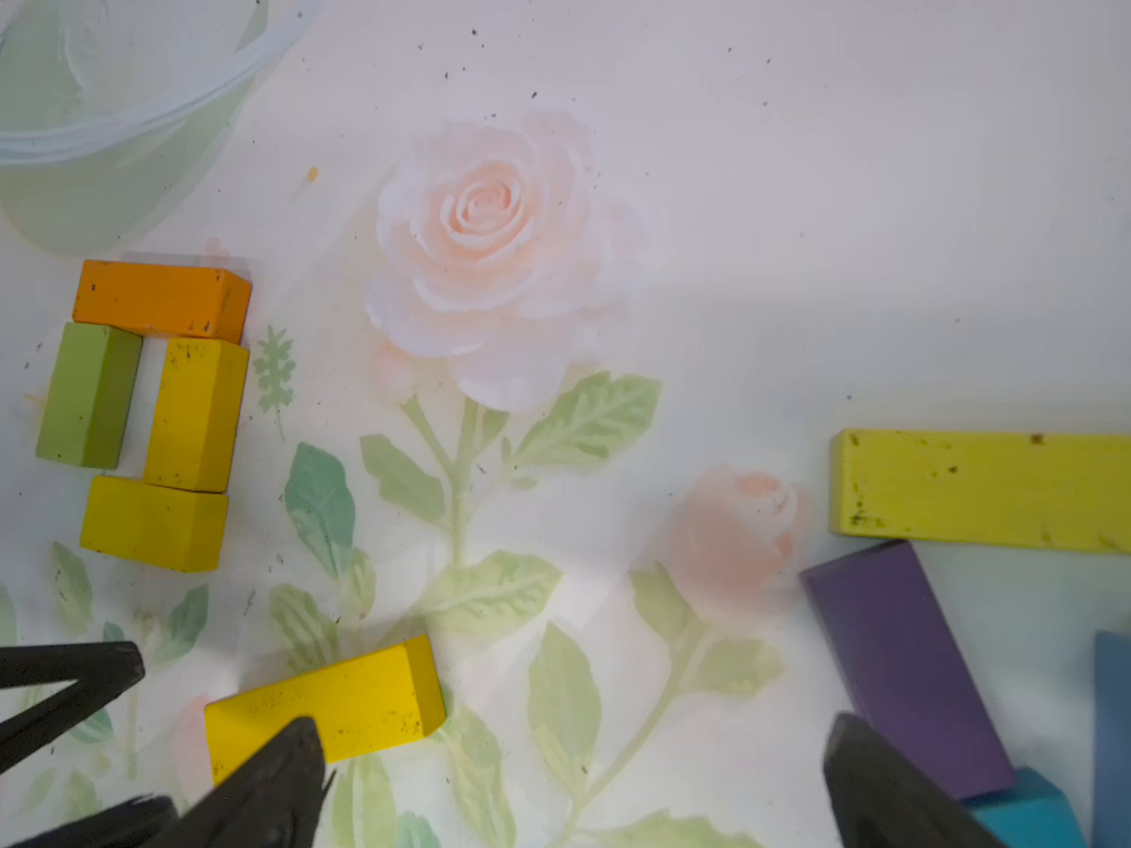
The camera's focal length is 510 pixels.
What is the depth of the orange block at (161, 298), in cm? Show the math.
Real size ≈ 2.9 cm
Edge pixels: (158, 335), (165, 265)
Apparent size = √((165 - 158)² + (335 - 265)²) = 70 px
Depth = focal length × real size / apparent size = 510 × 2.9 / 70 = 21.1 cm
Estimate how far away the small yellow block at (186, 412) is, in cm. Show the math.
Real size ≈ 3.3 cm
Edge pixels: (155, 407), (237, 420)
Apparent size = √((237 - 155)² + (420 - 407)²) = 83 px
Depth = focal length × real size / apparent size = 510 × 3.3 / 83 = 20.3 cm
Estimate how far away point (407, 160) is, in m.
0.213
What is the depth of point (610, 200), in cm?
18.9
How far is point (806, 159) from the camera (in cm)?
17.3
